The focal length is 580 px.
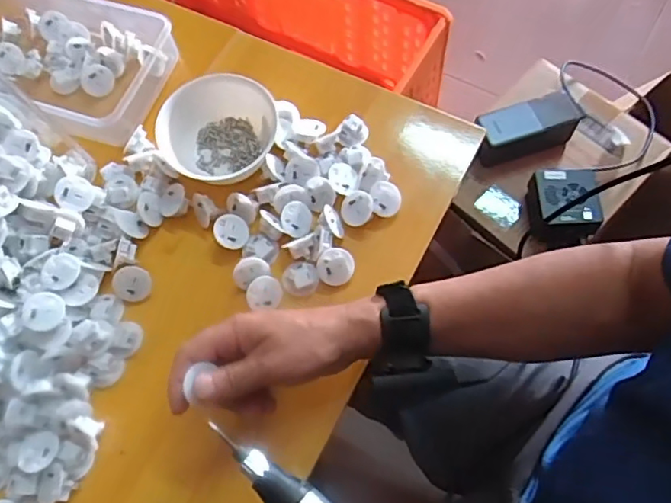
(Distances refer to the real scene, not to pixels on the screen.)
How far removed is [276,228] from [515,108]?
0.393 metres

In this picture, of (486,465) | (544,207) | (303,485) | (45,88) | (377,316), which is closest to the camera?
(303,485)

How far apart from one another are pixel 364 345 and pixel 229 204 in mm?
204

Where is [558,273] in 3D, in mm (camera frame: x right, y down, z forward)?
(165, 16, 429)

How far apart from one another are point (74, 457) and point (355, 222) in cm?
30.9

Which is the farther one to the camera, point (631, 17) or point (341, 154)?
point (631, 17)

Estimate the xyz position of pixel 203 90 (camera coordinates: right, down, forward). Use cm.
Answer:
(-12.9, -15.9, 57.5)

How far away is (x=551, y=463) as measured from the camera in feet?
1.510

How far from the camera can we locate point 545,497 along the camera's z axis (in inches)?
17.42

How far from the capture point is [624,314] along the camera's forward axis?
0.419 meters

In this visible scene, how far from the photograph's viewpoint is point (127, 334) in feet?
1.688

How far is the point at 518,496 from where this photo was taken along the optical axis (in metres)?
0.506

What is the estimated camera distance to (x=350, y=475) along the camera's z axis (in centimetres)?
89.8

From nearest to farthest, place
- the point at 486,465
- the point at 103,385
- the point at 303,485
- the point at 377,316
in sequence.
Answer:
the point at 303,485 < the point at 377,316 < the point at 103,385 < the point at 486,465

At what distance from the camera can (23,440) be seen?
1.579 ft

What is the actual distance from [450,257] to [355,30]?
458mm

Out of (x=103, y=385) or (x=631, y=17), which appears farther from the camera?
(x=631, y=17)

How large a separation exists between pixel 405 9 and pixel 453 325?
0.665m

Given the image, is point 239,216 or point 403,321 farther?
point 239,216

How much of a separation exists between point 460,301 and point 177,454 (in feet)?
0.856

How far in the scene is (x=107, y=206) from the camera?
0.557 metres

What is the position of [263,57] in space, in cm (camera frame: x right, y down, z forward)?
(-8.2, -22.1, 66.5)

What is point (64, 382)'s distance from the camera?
490 millimetres
